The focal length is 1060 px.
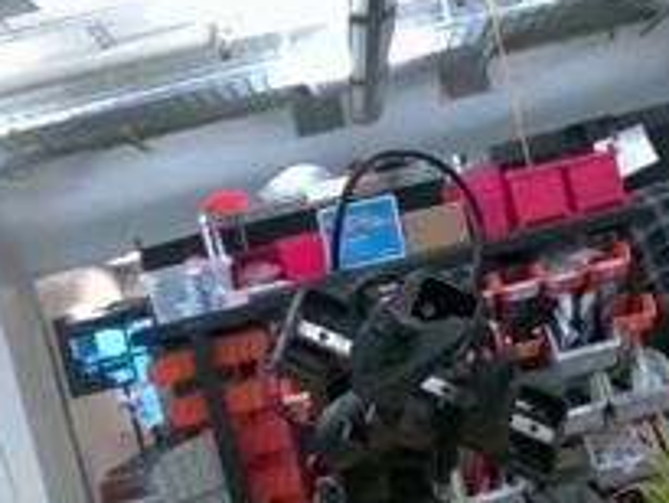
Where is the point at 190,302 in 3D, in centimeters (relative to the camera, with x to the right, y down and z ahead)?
(-37.6, 14.1, 285.4)

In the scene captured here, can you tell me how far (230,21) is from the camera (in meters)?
4.443

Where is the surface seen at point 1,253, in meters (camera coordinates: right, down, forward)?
(-1.488, 0.021, 4.900)

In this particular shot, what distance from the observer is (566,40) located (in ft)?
15.760

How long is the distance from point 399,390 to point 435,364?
0.087 ft

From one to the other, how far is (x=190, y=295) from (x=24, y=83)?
176.3 centimetres

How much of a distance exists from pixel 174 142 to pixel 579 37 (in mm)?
1885

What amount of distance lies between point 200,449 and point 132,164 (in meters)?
2.334

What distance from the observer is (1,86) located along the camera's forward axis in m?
4.211

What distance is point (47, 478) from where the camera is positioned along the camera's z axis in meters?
4.743

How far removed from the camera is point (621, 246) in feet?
7.785

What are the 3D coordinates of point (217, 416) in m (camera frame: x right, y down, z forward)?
(-0.301, 0.432, 2.745)

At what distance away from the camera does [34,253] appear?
489.9 cm

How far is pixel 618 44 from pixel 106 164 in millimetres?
2371

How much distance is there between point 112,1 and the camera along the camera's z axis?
13.369 feet

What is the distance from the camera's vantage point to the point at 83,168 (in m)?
4.955

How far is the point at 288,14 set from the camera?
4.516m

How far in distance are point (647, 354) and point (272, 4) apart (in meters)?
2.556
